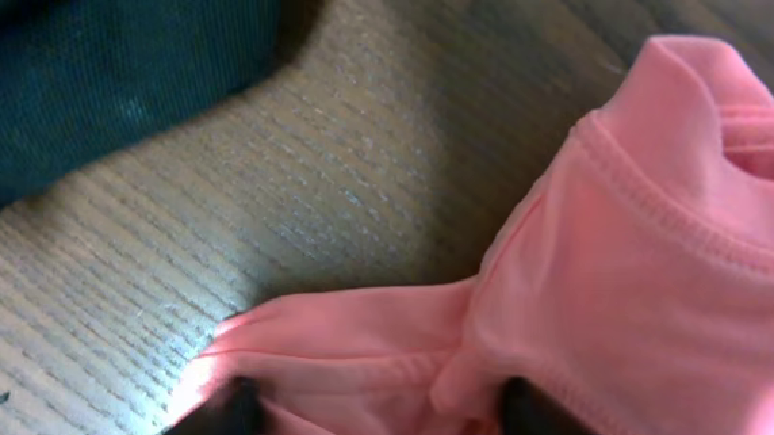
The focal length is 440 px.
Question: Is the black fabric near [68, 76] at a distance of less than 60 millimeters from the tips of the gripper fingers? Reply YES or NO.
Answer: NO

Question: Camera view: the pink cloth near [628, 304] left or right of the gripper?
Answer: right

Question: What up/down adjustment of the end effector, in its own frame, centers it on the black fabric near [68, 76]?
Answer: 65 millimeters up

